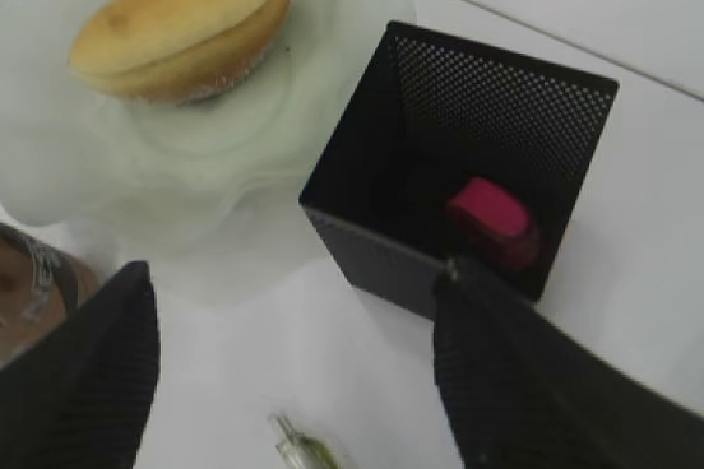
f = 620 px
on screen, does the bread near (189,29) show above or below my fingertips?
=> In the photo, the bread near (189,29) is above the fingertips.
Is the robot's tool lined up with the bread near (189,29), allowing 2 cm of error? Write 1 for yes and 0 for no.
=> 0
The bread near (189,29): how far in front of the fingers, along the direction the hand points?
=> Around 18.9 cm to go.
